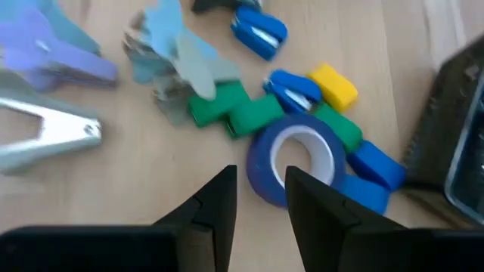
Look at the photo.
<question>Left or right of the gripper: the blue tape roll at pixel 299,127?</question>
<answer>I'm going with right.</answer>
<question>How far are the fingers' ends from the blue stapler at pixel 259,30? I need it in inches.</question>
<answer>About 4.4 inches straight-line.</answer>
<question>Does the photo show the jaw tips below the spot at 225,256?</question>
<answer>No.</answer>
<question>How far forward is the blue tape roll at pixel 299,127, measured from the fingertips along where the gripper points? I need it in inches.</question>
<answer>Approx. 2.0 inches.</answer>
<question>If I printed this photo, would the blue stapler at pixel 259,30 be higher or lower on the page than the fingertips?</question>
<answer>The blue stapler at pixel 259,30 is higher in the photo.</answer>
